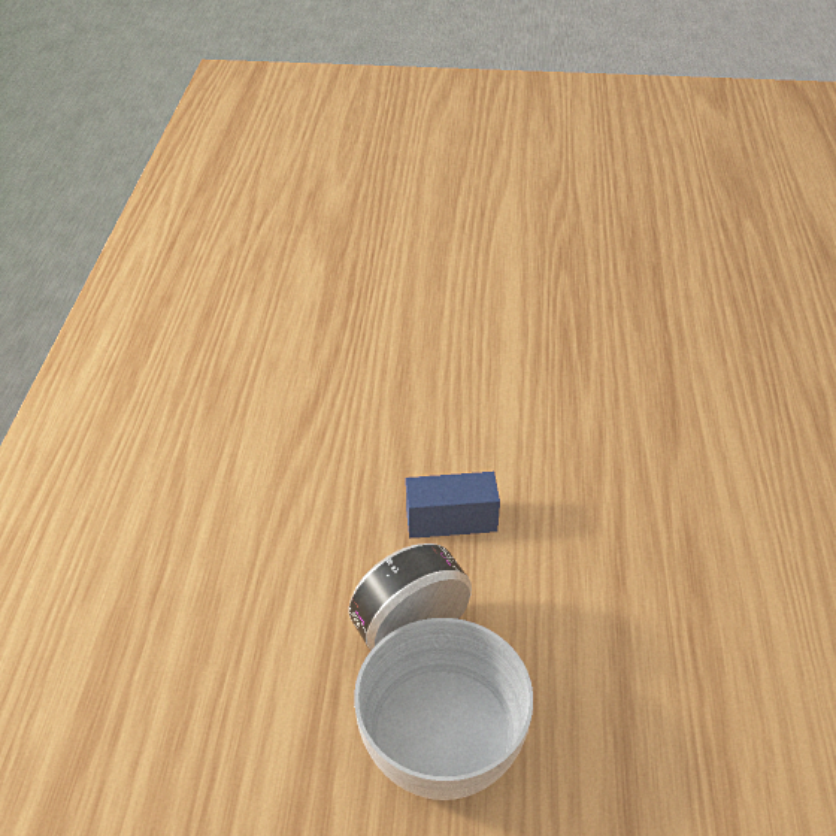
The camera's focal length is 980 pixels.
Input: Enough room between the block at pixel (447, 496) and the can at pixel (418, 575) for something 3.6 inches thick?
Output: No
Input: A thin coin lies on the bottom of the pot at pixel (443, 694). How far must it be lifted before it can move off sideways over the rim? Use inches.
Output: 2.0 inches
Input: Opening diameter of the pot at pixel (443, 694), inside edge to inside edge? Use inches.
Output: 4.3 inches
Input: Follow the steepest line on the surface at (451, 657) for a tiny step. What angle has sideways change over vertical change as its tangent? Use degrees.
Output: 18 deg
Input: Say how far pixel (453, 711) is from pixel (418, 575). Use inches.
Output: 4.0 inches
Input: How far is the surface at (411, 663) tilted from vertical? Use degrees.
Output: 18 deg
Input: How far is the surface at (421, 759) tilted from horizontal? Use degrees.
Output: 0 deg
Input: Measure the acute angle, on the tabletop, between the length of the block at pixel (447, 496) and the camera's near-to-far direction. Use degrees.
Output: 85 deg
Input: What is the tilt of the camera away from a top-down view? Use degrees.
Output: 45 deg
